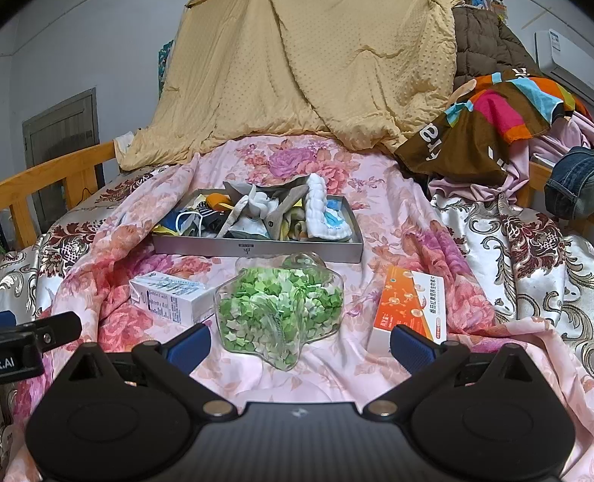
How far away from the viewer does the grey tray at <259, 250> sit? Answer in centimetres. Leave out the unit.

42.4

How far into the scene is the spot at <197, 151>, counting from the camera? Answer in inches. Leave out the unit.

31.8

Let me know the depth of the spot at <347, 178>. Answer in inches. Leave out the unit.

28.1

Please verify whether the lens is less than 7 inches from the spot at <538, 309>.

No

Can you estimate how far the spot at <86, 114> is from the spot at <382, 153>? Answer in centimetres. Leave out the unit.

165.0

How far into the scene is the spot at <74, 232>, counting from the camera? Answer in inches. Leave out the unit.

14.1

